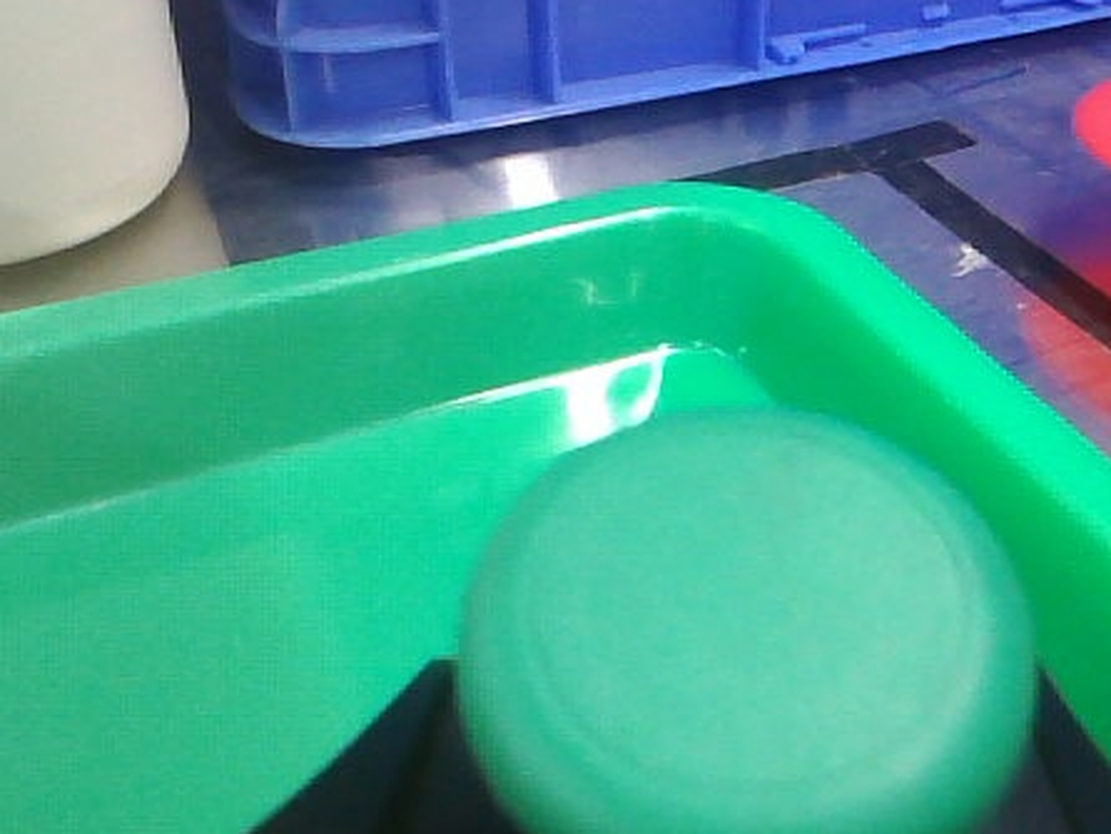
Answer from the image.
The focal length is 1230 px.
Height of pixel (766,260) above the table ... 1.0 inches
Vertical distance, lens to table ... 6.4 inches
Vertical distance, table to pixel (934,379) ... 1.2 inches
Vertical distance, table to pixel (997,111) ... 0.0 inches
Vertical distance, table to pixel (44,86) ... 1.7 inches
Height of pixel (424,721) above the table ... 3.2 inches
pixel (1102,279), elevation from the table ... 0.0 inches
